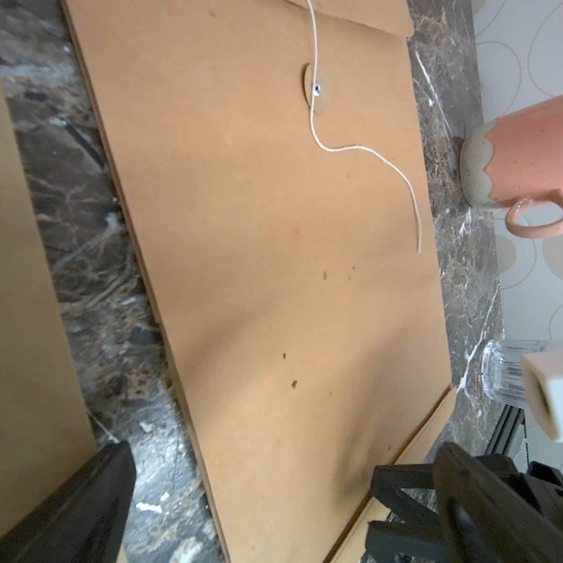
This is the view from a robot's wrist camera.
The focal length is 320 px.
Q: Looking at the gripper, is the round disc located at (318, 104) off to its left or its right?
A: right
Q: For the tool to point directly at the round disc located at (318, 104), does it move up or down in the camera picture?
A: up
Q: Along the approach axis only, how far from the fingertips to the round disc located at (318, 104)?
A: 0.136 m
